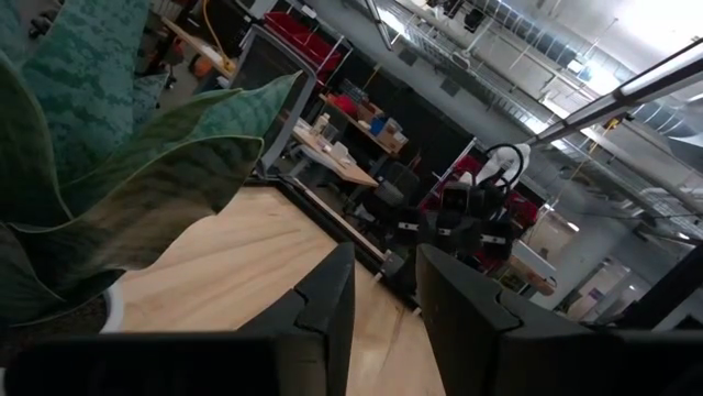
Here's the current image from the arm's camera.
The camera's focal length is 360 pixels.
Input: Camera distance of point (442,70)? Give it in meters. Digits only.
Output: 5.15
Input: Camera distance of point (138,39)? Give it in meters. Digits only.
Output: 0.17
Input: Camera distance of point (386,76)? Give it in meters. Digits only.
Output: 5.25
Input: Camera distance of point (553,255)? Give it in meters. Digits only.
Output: 4.97
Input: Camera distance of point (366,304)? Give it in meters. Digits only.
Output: 0.63
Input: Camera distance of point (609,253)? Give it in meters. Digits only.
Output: 4.85
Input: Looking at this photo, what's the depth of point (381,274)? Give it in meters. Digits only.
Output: 0.78
